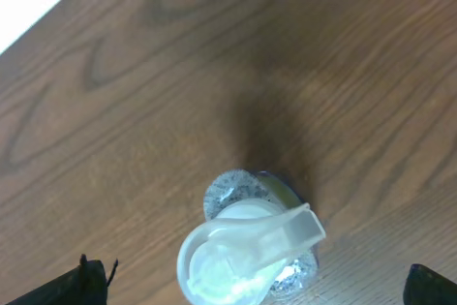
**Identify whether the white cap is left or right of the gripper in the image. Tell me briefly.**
Left for the white cap.

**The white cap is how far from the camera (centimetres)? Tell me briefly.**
Close to 11.3cm.

